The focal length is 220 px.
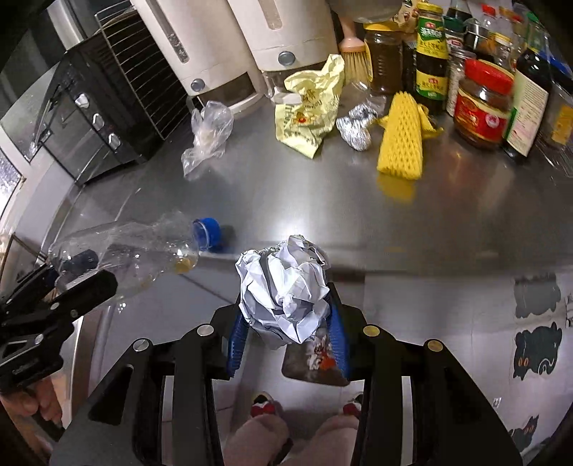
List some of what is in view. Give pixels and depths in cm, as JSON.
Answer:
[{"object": "crumpled white paper ball", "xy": [287, 287], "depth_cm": 8.9}]

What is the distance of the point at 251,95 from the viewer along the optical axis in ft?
1.263

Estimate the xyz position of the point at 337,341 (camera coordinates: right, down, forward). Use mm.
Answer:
(21, 43, 80)

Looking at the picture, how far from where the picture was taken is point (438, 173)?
19.3cm

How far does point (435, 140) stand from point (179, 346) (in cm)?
32.2

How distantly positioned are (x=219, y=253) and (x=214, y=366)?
16.1 cm

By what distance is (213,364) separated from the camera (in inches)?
2.55

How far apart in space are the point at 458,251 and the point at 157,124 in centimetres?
57.5

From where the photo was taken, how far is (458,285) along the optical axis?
0.137 meters

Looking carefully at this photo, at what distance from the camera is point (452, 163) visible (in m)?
0.194

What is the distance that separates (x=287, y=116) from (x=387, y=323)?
0.281 meters

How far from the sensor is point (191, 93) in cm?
34.2

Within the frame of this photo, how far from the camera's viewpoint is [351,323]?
8.3cm

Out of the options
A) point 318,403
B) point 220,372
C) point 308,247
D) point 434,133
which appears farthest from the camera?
point 318,403

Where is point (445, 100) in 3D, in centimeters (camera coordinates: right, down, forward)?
(24.1, -20.3, 22.1)

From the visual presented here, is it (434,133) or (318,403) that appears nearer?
(434,133)

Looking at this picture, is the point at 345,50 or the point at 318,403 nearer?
the point at 345,50

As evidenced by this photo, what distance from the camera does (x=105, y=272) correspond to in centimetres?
10.3
